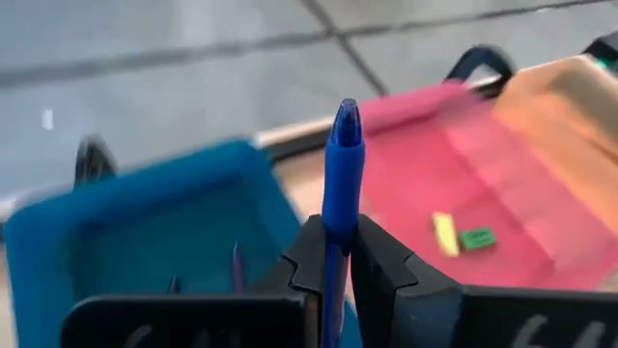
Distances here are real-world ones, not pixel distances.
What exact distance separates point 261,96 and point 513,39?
2.234 meters

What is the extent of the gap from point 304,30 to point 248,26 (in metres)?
0.362

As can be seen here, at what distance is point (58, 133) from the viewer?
1304 millimetres

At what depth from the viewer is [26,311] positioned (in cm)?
19.7

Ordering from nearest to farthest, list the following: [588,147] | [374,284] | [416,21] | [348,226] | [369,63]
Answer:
[374,284], [348,226], [588,147], [369,63], [416,21]

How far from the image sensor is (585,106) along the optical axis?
0.523m

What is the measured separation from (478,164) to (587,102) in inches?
11.31

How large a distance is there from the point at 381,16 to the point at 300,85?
3.553 ft

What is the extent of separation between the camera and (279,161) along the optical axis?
360 millimetres

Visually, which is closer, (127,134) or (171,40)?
(127,134)

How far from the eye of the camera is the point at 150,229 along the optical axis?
0.943 ft

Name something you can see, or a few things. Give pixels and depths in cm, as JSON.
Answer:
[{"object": "green eraser", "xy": [476, 238], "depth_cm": 34.7}, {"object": "blue pen", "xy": [343, 154], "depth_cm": 8.3}, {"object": "yellow eraser", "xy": [445, 233], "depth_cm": 34.1}]

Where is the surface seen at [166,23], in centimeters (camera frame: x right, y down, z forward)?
(-84.9, -89.9, 182.1)

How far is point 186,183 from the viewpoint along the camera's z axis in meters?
0.291

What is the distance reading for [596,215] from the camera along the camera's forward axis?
12.59 inches

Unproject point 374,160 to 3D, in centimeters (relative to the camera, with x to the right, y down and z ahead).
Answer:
(7.8, -2.0, 38.6)

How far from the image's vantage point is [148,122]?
1.426 m
